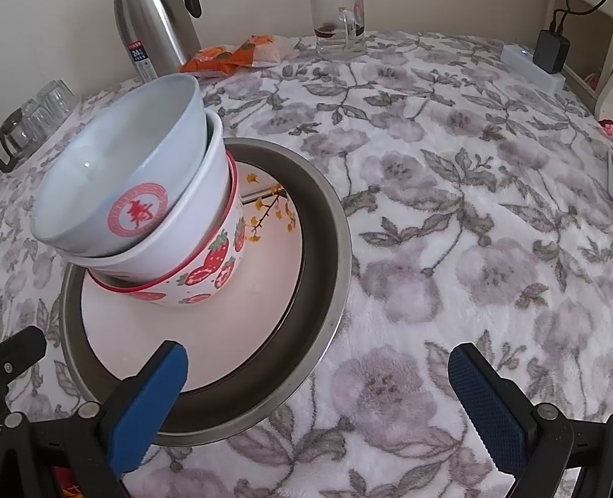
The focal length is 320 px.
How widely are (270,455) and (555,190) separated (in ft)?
1.145

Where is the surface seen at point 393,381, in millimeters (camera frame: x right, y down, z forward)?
(58, 89, 192)

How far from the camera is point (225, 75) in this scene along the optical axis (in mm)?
442

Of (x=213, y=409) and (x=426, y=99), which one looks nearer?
(x=213, y=409)

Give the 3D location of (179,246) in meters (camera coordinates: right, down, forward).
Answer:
(-0.059, -0.001, 0.137)

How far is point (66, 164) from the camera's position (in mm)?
148

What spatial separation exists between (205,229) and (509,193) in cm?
26.6

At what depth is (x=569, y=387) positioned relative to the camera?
15.7cm

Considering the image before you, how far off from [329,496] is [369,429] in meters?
0.054

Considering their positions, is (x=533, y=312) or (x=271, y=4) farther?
(x=271, y=4)

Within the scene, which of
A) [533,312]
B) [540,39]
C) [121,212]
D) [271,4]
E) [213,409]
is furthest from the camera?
[271,4]

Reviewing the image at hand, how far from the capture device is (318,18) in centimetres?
38.4

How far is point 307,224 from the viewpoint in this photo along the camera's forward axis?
0.194m

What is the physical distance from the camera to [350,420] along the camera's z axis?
183 mm

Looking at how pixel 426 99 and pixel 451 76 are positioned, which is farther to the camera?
pixel 451 76

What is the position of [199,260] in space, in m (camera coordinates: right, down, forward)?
(-0.054, 0.006, 0.151)

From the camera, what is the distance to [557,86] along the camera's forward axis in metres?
0.322

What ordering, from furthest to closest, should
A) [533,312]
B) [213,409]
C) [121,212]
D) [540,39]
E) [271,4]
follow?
[271,4] > [540,39] > [533,312] > [213,409] > [121,212]

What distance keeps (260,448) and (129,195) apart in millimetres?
176

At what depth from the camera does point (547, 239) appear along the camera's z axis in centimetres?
22.0

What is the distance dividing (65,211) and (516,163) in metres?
0.387

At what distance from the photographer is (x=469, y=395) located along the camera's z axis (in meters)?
0.082

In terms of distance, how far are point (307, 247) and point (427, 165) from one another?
6.78 inches
